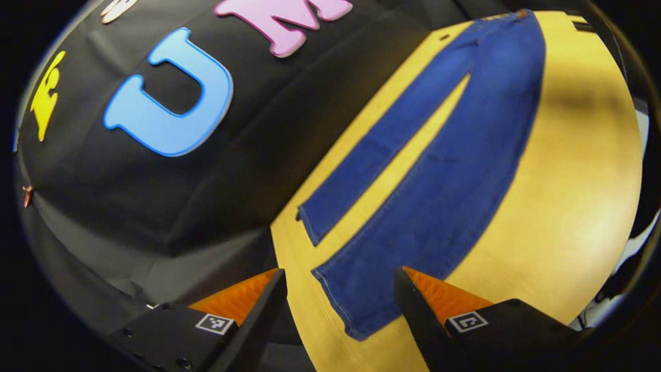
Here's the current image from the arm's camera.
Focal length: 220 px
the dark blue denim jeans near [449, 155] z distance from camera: 12.2 inches
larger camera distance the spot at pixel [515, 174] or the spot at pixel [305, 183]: the spot at pixel [305, 183]
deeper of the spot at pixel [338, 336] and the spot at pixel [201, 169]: the spot at pixel [201, 169]
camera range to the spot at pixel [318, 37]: 18.5 inches
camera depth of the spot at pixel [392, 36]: 21.8 inches
